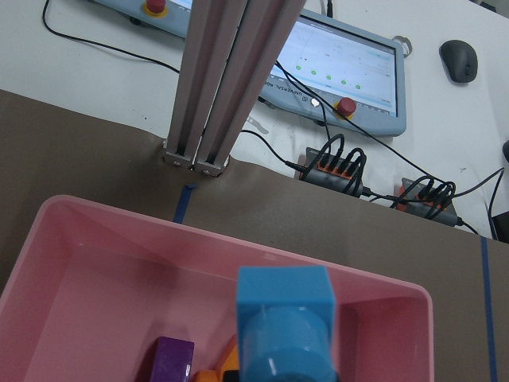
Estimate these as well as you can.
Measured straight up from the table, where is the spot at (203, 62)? About 16.5 centimetres.
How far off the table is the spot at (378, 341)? About 3.6 centimetres.
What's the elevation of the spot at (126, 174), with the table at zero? About 0.0 centimetres.
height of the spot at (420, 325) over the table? About 9.3 centimetres.
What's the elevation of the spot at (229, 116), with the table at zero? About 11.4 centimetres.
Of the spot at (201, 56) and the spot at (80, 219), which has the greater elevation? The spot at (201, 56).
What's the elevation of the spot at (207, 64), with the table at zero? About 16.5 centimetres.
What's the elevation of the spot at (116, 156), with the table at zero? About 0.0 centimetres.
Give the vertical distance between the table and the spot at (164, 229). About 9.1 centimetres.
